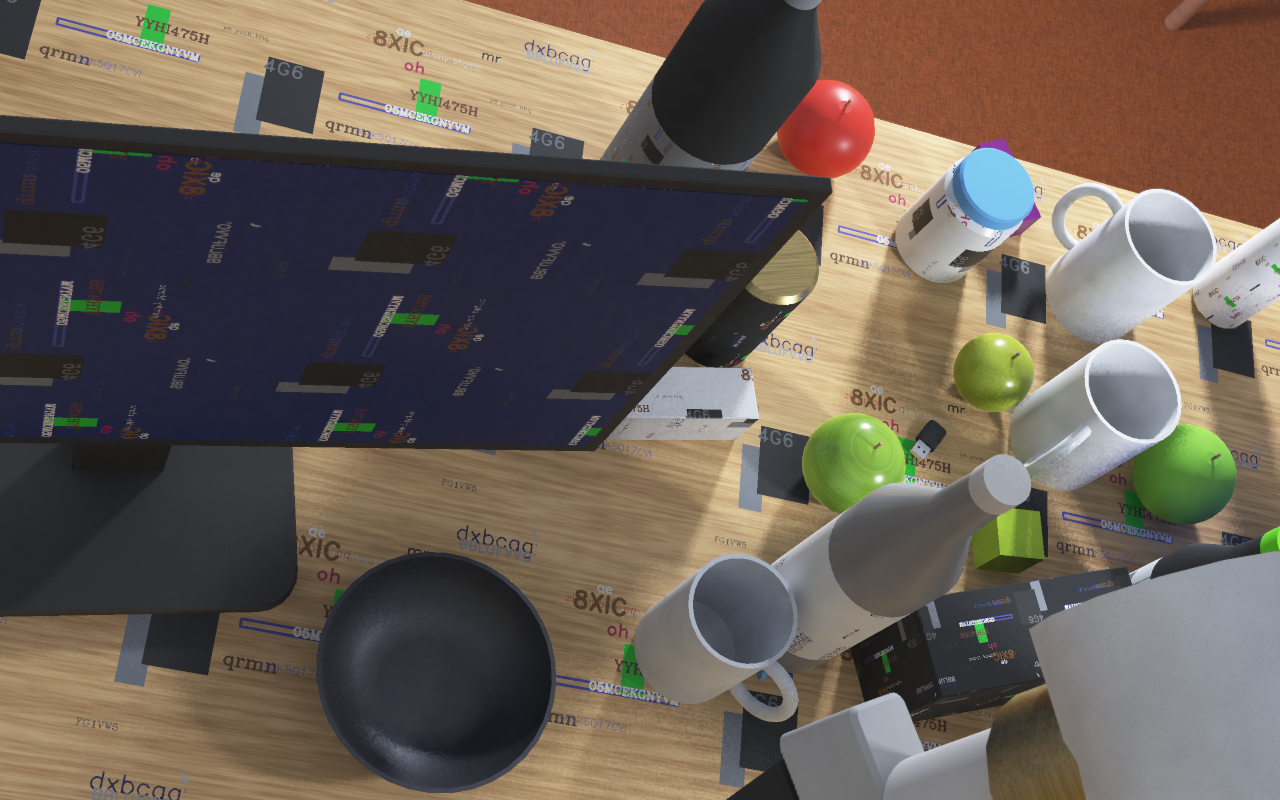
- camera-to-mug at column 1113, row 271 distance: 136 cm
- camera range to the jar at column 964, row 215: 132 cm
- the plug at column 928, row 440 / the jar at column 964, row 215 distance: 17 cm
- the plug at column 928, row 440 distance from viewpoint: 134 cm
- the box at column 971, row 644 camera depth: 118 cm
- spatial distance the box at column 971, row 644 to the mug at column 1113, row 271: 35 cm
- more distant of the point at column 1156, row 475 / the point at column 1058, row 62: the point at column 1058, row 62
